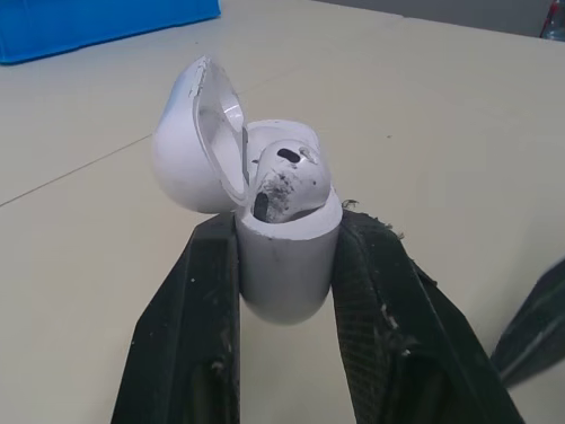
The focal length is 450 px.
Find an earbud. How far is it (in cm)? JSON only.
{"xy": [291, 183], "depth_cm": 7.6}
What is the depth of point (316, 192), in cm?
7.7
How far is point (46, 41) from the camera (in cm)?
44.7
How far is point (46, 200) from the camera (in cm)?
24.6
